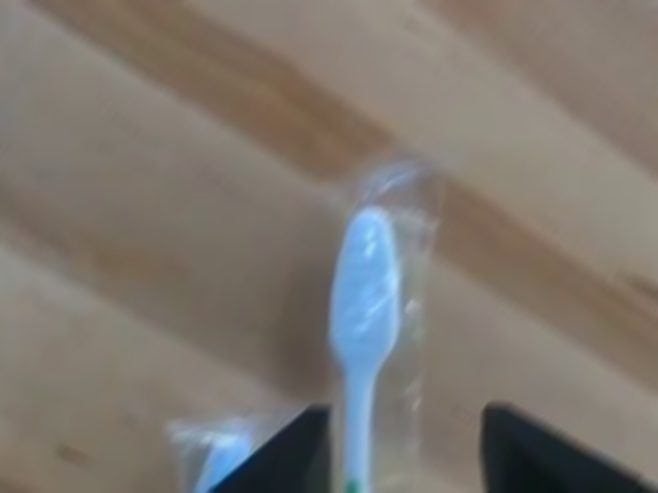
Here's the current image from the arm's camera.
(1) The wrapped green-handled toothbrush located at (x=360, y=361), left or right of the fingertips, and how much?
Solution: 0.4 in to the left
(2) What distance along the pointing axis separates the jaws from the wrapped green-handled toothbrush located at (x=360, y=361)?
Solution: 0.4 in
